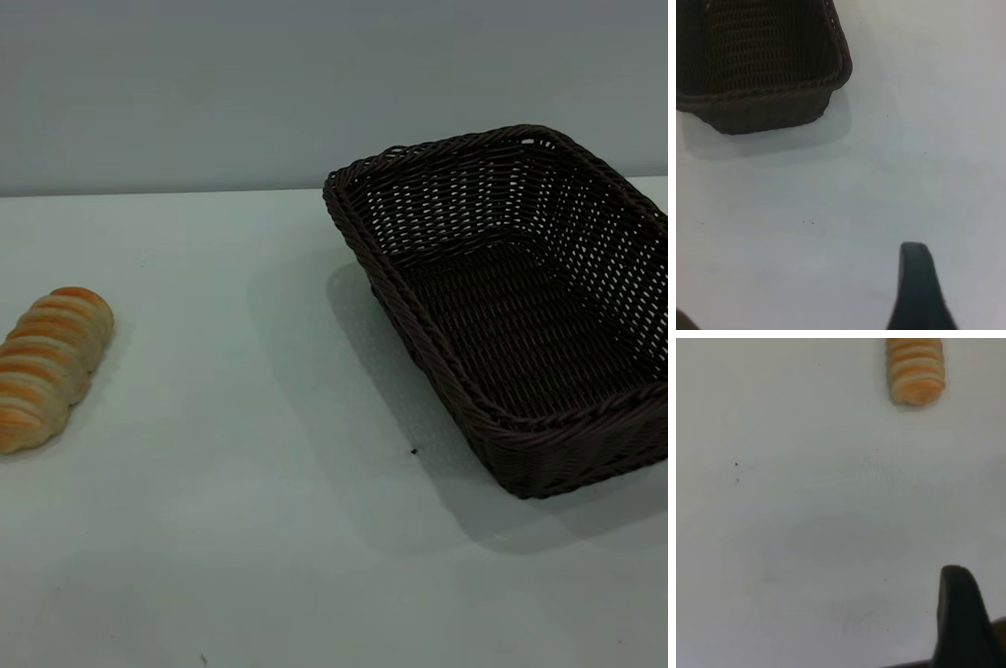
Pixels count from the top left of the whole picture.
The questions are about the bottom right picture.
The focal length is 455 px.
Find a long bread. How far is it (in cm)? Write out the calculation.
Location: (916, 357)
Edge pixels: (887, 358), (944, 357)
Size in the image = √((944 − 887)² + (358 − 357)²) = 57 px
True size ≈ 6.5 cm
Depth = focal length × true size / size in the image = 455 × 6.5 / 57 = 51.9 cm
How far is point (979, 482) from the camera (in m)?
0.489
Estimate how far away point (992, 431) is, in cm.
51.7
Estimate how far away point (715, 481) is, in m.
0.492
